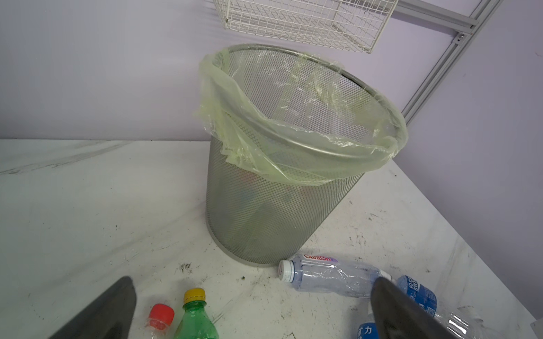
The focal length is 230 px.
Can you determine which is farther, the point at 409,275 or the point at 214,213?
the point at 409,275

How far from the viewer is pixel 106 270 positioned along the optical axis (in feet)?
1.15

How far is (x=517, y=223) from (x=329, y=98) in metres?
0.58

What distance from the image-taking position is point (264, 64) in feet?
1.30

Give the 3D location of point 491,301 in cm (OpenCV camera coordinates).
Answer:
(46.4, 26.0, 54.2)

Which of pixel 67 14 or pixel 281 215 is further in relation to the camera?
pixel 67 14

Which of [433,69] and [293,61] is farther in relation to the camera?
[433,69]

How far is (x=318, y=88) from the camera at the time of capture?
16.75 inches

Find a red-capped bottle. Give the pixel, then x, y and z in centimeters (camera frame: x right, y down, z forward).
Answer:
(159, 316), at (-14.8, 18.1, 30.6)

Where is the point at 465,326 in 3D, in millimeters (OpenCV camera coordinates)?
(311, 236, 413)

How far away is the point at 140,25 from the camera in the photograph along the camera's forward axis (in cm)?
41.0

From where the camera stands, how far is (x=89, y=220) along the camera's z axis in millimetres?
388

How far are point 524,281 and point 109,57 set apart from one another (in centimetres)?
104.1

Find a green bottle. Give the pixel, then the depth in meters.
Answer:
(195,335), 0.286 meters

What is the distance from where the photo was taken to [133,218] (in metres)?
0.41

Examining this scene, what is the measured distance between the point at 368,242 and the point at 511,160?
1.376ft

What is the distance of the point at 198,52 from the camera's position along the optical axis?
1.568ft

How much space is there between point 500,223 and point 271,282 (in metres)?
0.63

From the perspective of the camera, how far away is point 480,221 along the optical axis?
685mm
